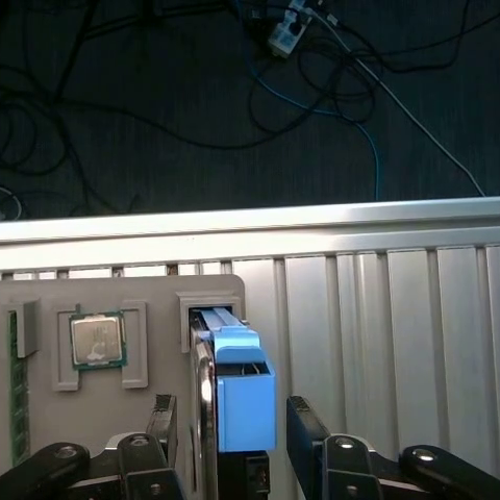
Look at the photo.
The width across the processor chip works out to 3.4 centimetres.
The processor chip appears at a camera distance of 28.1 centimetres.
